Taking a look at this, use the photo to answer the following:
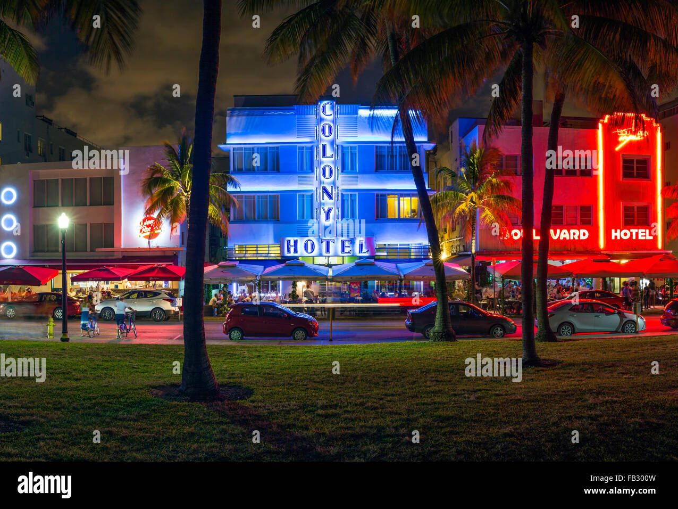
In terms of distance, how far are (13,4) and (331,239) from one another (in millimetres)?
26600

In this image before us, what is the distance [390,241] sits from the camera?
1529 inches

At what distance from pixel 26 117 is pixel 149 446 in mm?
56884

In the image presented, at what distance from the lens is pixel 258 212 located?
3919cm

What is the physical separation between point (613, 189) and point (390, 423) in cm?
3869

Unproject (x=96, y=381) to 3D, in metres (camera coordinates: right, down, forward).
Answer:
(-5.31, 2.78, 11.08)

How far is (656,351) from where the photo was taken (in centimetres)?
1389

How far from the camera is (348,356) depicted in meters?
14.7

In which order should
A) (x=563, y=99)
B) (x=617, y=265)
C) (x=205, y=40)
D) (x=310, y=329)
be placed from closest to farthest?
(x=205, y=40) < (x=563, y=99) < (x=310, y=329) < (x=617, y=265)

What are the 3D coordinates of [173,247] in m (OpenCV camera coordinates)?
(-12.54, -0.50, 38.38)

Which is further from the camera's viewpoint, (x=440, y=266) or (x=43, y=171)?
(x=43, y=171)

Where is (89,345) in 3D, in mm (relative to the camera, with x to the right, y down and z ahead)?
(-8619, 3132, 17474)

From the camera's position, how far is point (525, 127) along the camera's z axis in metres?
13.2

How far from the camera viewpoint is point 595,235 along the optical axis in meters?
39.2

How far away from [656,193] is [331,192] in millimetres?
25755

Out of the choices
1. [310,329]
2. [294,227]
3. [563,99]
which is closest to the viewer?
[563,99]

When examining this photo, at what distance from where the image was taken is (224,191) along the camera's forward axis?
33.8 metres

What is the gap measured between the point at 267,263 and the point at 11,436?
3011cm

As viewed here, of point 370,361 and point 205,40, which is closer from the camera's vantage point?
point 205,40

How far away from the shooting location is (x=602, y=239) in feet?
129

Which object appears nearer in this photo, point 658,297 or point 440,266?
point 440,266

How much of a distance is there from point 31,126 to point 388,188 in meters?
40.1

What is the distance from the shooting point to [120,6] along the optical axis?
1067cm
